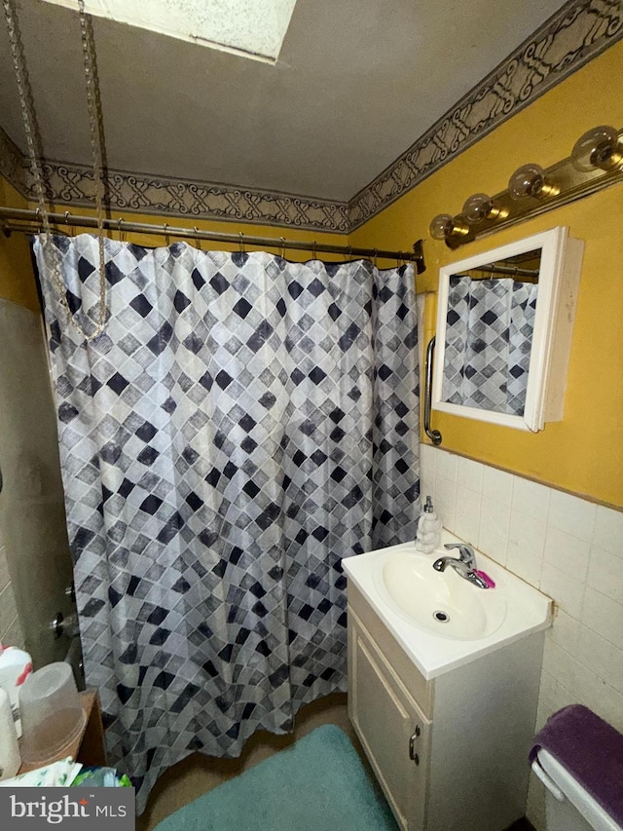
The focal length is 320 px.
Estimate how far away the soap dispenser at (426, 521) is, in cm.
126.1
